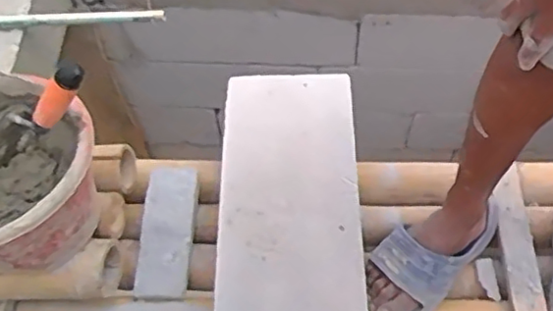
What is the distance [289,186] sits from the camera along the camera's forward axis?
0.891 meters

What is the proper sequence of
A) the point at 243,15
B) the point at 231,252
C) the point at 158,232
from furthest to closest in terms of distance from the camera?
the point at 243,15, the point at 158,232, the point at 231,252

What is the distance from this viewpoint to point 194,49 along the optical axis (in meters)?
1.569

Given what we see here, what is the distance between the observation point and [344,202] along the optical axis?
873 mm

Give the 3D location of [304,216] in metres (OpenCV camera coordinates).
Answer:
(0.041, 0.086, 0.867)

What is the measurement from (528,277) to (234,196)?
0.428 metres

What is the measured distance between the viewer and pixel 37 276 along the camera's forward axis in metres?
0.815

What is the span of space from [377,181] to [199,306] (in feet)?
1.108

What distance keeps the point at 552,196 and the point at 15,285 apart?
789 millimetres

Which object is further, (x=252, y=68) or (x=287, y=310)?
(x=252, y=68)

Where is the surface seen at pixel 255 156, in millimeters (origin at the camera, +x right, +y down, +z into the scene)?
(-29, 2, 918)

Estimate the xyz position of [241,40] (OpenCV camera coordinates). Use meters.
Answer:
(-0.086, -0.286, 1.563)

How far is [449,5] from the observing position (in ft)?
4.681

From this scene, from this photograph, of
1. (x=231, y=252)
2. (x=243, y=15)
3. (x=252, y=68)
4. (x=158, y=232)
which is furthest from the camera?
(x=252, y=68)

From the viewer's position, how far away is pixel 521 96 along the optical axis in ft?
2.121

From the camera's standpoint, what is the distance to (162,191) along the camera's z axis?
948 mm

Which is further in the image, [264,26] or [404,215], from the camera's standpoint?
[264,26]

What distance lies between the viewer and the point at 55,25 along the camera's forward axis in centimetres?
133.3

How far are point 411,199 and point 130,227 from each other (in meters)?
0.438

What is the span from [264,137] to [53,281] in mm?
346

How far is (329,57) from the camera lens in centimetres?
159.6

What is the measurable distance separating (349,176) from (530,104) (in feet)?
1.021

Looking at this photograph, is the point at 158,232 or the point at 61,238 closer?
the point at 61,238
